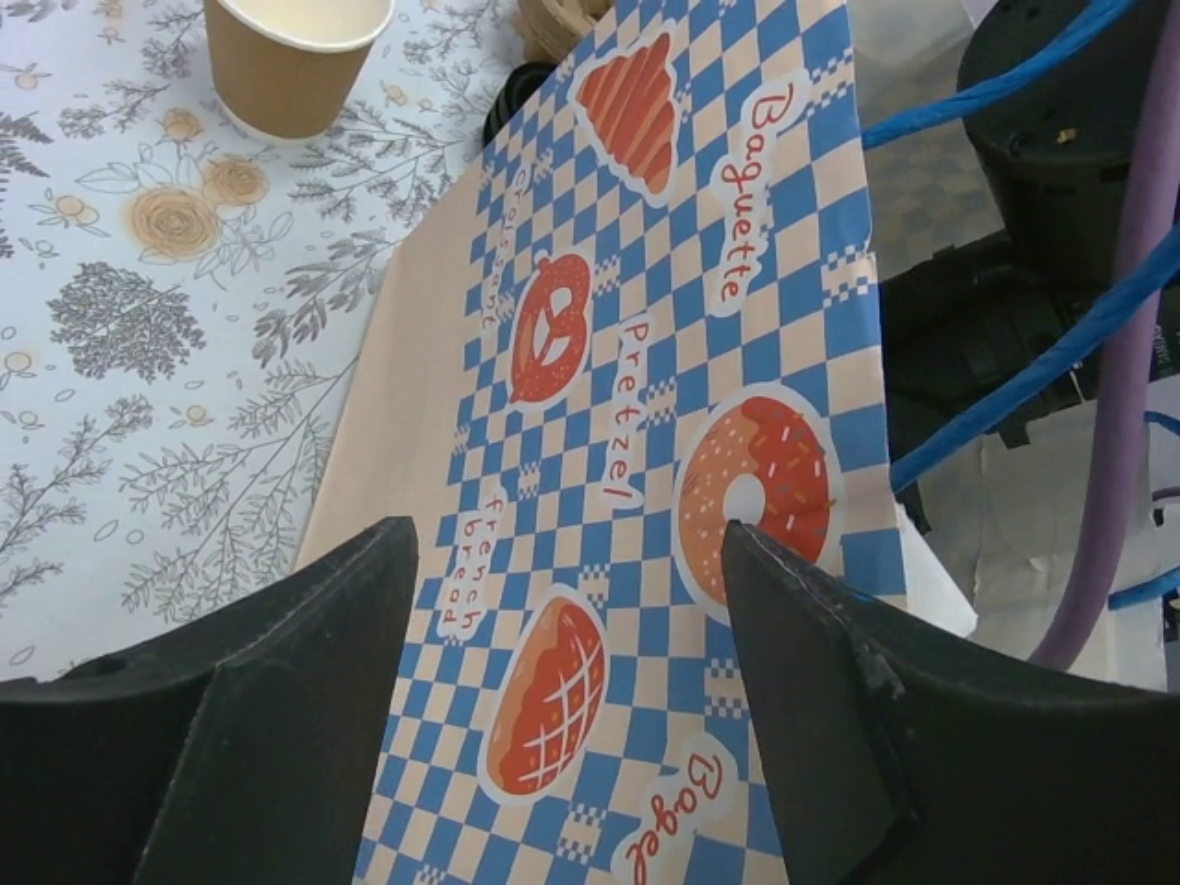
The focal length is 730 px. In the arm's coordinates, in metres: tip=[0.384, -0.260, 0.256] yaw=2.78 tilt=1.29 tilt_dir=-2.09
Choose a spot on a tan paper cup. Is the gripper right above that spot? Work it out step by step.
Tan paper cup: at (288, 56)
Spot straight below the gripper: (340, 643)
Offset right in the picture ≈ -0.069 m
Offset up in the picture ≈ 0.245 m
Picture right, in the arm's axes = (cos(yaw), sin(yaw)) = (cos(2.78), sin(2.78)) = (-0.935, 0.354)
Picture up, in the arm's axes = (-sin(yaw), cos(yaw)) = (-0.354, -0.935)
Move = offset right · picture right + offset up · picture up = -0.069 · (-0.935, 0.354) + 0.245 · (-0.354, -0.935) = (-0.022, -0.254) m
Target = tip + move = (0.384, -0.260) + (-0.022, -0.254) = (0.362, -0.514) m
Distance to move = √((-0.022)² + (-0.254)²) = 0.255 m
Lined up (within 0.02 m)? 0.255 ≥ 0.02, so no
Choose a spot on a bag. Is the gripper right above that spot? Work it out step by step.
Bag: at (637, 299)
Spot straight below the gripper: (340, 643)
Offset right in the picture ≈ 0.029 m
Offset up in the picture ≈ 0.074 m
Picture right, in the arm's axes = (cos(yaw), sin(yaw)) = (cos(2.78), sin(2.78)) = (-0.935, 0.354)
Picture up, in the arm's axes = (-sin(yaw), cos(yaw)) = (-0.354, -0.935)
Move = offset right · picture right + offset up · picture up = 0.029 · (-0.935, 0.354) + 0.074 · (-0.354, -0.935) = (-0.053, -0.059) m
Target = tip + move = (0.384, -0.260) + (-0.053, -0.059) = (0.331, -0.319) m
Distance to move = √((-0.053)² + (-0.059)²) = 0.079 m
Lined up (within 0.02 m)? 0.079 ≥ 0.02, so no
